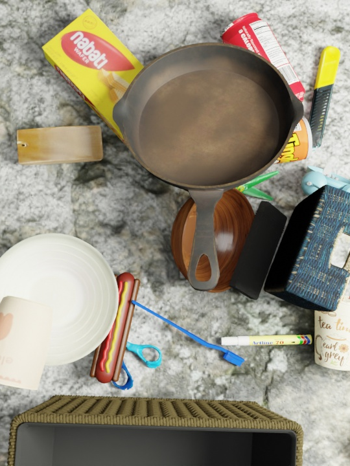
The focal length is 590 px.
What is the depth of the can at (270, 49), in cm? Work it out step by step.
Edge pixels: (224, 29), (304, 90)
True size across the line of sight: about 14.6 cm
Size in pixels = sqrt((304 - 224)^2 + (90 - 29)^2) = 101 px
Distance from the camera = focal length * true size / size in pixels = 590 * 14.6 / 101 = 85.3 cm
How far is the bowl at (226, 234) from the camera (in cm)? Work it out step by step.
Edge pixels: (223, 192), (223, 291)
True size across the line of sight: about 13.8 cm
Size in pixels = 291 - 192 = 99 px
Distance from the camera = focal length * true size / size in pixels = 590 * 13.8 / 99 = 82.2 cm
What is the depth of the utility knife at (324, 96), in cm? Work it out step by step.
Edge pixels: (332, 46), (313, 146)
True size across the line of sight: about 15.4 cm
Size in pixels = sqrt((332 - 313)^2 + (146 - 46)^2) = 102 px
Distance from the camera = focal length * true size / size in pixels = 590 * 15.4 / 102 = 89.1 cm
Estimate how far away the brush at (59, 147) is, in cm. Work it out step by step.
Edge pixels: (17, 147), (102, 143)
True size across the line of sight: about 12.1 cm
Size in pixels = sqrt((102 - 17)^2 + (147 - 143)^2) = 85 px
Distance from the camera = focal length * true size / size in pixels = 590 * 12.1 / 85 = 84.0 cm
